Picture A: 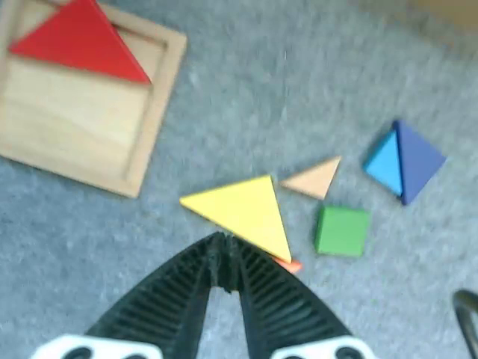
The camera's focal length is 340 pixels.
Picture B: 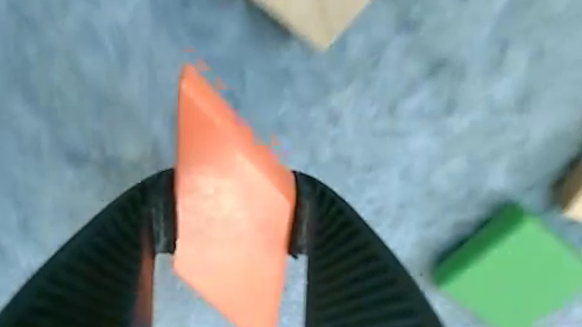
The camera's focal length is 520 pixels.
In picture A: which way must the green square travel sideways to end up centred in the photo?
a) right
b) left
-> b
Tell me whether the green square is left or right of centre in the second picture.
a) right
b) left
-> a
